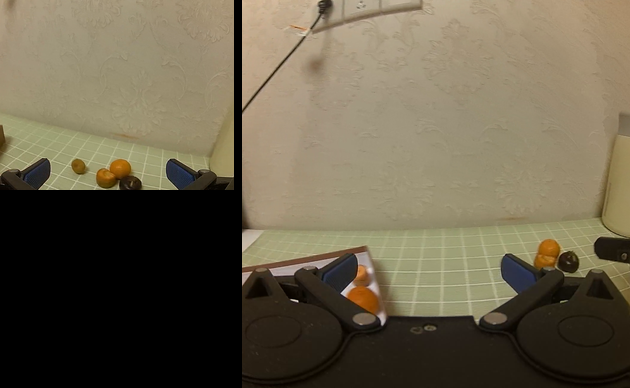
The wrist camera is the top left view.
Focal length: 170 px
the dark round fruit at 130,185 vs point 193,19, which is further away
Point 193,19.
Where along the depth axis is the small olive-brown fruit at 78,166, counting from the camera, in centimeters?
30.4 centimeters.
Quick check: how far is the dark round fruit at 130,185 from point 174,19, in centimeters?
36.5 centimeters.
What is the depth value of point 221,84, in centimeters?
37.5 centimeters.
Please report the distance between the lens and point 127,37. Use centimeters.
41.1 centimeters.
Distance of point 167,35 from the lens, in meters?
0.387 meters.
